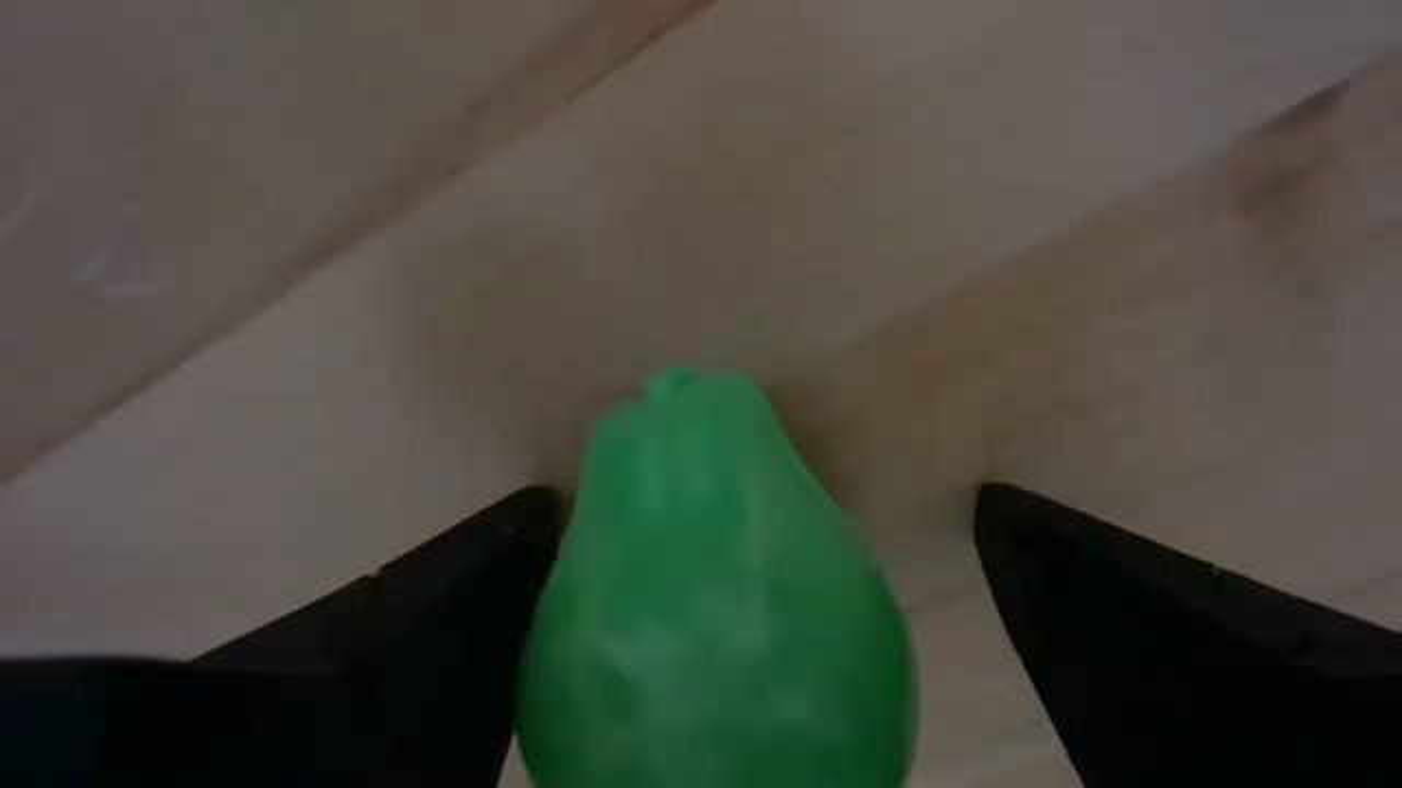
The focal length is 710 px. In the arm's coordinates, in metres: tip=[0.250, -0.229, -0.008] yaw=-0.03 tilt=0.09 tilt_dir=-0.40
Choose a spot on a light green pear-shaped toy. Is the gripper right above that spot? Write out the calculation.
Light green pear-shaped toy: pixel (713, 603)
Going straight down, the gripper lands at: (771, 524)
Error right in the image ≈ -0.012 m
Error up in the image ≈ 0.012 m, after correcting for the viewing angle (in raw pixels, the point is below the landing spot)
Image right, in the arm's axes = (cos(yaw), sin(yaw)) = (cos(-0.03), sin(-0.03)) = (1.000, -0.030)
Image up, in the arm's axes = (-sin(yaw), cos(yaw)) = (0.030, 1.000)
Move = error right × image right + error up × image up = -0.012 × (1.000, -0.030) + 0.012 × (0.030, 1.000) = (-0.012, 0.012) m
New position = tip + move = (0.250, -0.229) + (-0.012, 0.012) = (0.238, -0.217) m
Distance to move = √((-0.012)² + 0.012²) = 0.017 m
Lined up (within 0.02 m)? 0.017 < 0.02, so yes
